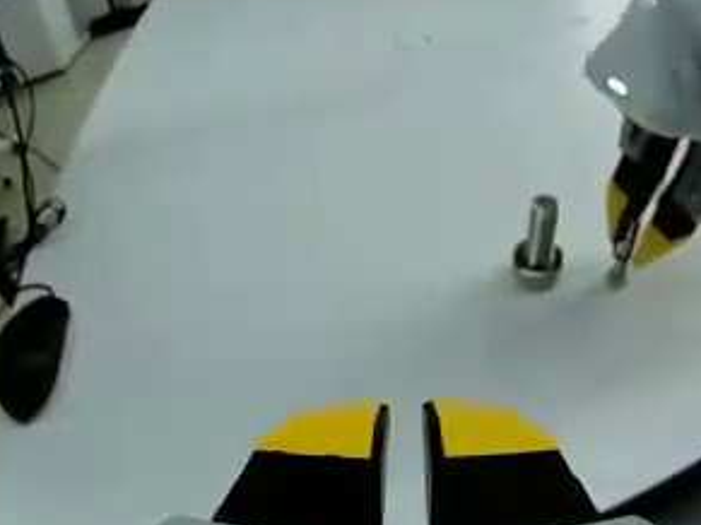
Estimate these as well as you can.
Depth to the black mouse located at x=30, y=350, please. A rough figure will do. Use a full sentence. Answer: The estimated depth of the black mouse located at x=30, y=350 from the camera is 33 centimeters.
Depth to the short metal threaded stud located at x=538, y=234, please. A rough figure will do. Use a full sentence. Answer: The estimated depth of the short metal threaded stud located at x=538, y=234 from the camera is 31 centimeters.
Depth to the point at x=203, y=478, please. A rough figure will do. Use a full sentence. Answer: The estimated depth of the point at x=203, y=478 from the camera is 28 centimeters.
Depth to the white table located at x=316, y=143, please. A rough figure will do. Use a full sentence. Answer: The estimated depth of the white table located at x=316, y=143 from the camera is 50 centimeters.
